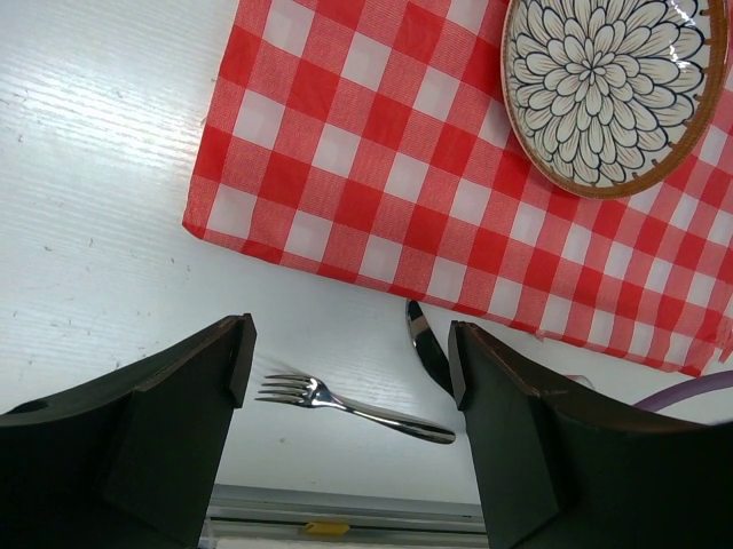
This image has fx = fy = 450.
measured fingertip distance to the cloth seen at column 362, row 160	21 cm
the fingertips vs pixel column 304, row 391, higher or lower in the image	higher
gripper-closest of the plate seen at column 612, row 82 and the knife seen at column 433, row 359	the knife
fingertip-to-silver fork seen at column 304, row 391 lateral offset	4 cm to the left
